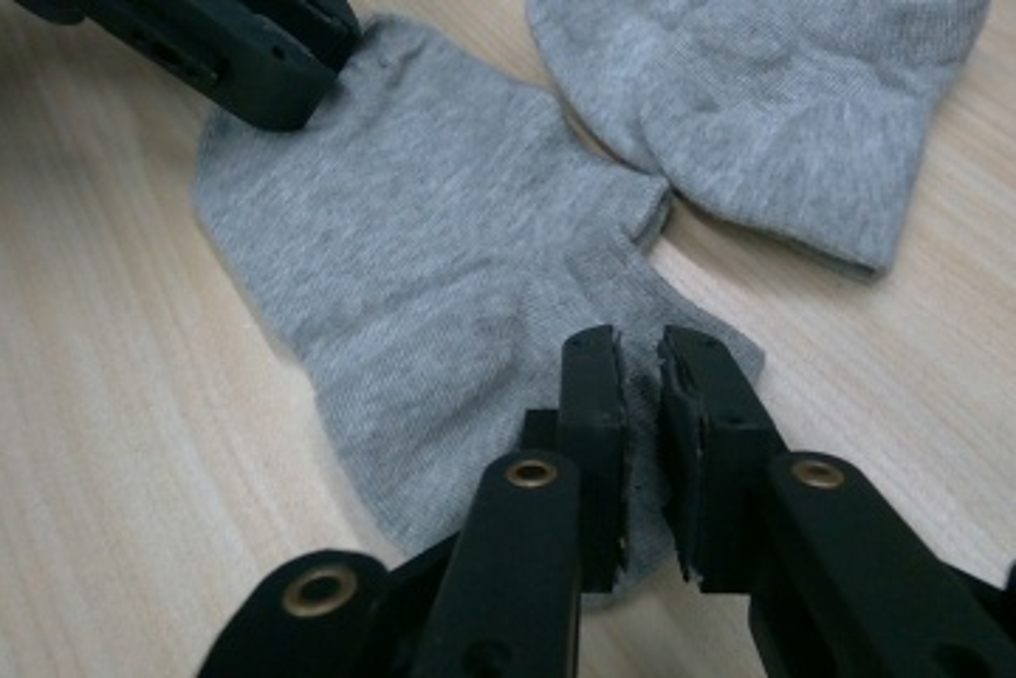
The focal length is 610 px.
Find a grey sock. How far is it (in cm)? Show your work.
Pixel: (427, 233)
Endpoints: (319, 407), (664, 208)
Apparent size = √((664 - 319)² + (407 - 208)²) = 398 px
True size ≈ 7.4 cm
Distance from the camera = focal length × true size / apparent size = 610 × 7.4 / 398 = 11.3 cm
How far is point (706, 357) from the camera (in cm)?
8.5
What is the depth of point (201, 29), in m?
0.125
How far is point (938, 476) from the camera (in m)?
0.109
